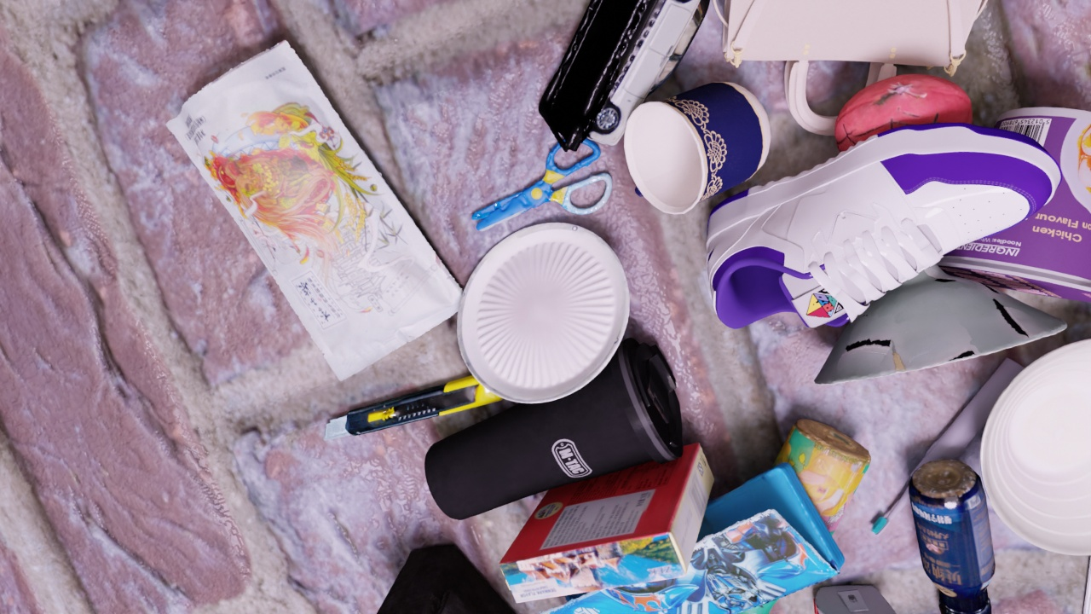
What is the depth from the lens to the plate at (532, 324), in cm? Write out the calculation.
Edges: (543, 223), (543, 403)
Physical size across the view: about 14.9 cm
Size in the image = 403 - 223 = 180 px
Focal length: about 780 px
Distance from the camera = focal length * physical size / size in the image = 780 * 14.9 / 180 = 64.6 cm
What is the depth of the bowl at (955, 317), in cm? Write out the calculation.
Edges: (816, 376), (1065, 322)
Physical size across the view: about 18.9 cm
Size in the image = sqrt((1065 - 816)^2 + (376 - 322)^2) = 255 px
Distance from the camera = focal length * physical size / size in the image = 780 * 18.9 / 255 = 57.8 cm
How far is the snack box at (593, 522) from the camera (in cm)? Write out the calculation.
Edges: (499, 563), (709, 495)
Physical size across the view: about 17.9 cm
Size in the image = sqrt((709 - 499)^2 + (563 - 495)^2) = 221 px
Distance from the camera = focal length * physical size / size in the image = 780 * 17.9 / 221 = 63.2 cm
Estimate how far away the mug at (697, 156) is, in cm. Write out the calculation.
Edges: (627, 166), (769, 123)
Physical size across the view: about 11.6 cm
Size in the image = sqrt((769 - 627)^2 + (166 - 123)^2) = 148 px
Distance from the camera = focal length * physical size / size in the image = 780 * 11.6 / 148 = 61.1 cm
